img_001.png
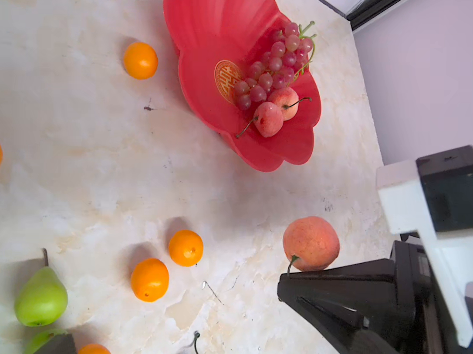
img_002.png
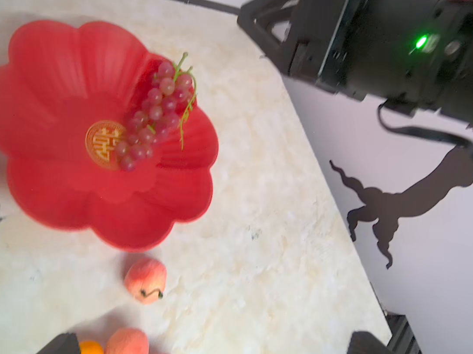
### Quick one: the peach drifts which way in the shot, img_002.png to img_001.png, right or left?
right

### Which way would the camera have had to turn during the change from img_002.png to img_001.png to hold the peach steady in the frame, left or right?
right

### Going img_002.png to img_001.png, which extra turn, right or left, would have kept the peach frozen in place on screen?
right

